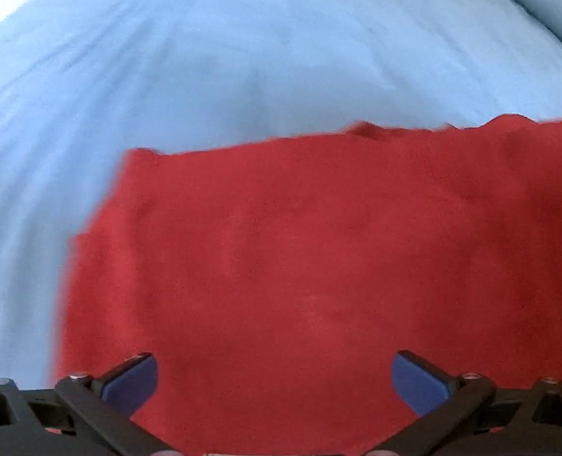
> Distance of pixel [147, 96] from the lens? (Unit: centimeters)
approx. 28.6 cm
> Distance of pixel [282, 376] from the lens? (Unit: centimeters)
approx. 15.4 cm
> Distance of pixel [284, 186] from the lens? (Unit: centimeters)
approx. 21.7 cm
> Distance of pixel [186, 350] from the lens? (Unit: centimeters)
approx. 15.9 cm
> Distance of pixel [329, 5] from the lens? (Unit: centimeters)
approx. 41.7 cm
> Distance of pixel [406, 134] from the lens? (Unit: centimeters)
approx. 25.2 cm
